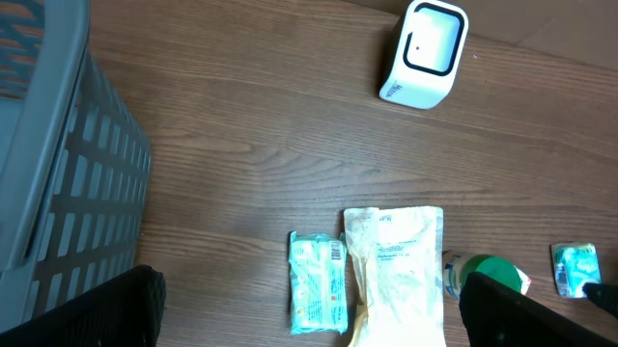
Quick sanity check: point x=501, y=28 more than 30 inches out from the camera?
No

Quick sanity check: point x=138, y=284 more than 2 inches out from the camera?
Yes

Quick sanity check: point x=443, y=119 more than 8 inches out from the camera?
Yes

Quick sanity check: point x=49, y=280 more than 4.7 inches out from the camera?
Yes

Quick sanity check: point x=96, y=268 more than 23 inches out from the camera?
No

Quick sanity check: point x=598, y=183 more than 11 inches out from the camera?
Yes

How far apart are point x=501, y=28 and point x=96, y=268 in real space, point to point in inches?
Straight line: 24.5 inches.

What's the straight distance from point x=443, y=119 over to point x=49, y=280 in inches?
I'd say 19.5 inches.

